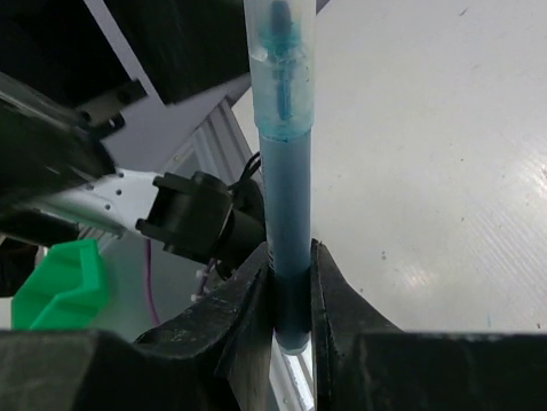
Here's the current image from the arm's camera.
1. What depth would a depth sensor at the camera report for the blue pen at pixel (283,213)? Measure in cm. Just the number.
10
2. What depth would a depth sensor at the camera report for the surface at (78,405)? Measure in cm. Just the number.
3
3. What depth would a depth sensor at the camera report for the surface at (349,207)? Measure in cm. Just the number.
49
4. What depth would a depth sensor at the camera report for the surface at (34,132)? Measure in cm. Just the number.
10
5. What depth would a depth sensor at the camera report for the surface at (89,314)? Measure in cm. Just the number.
77
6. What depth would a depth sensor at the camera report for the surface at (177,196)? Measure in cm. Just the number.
45
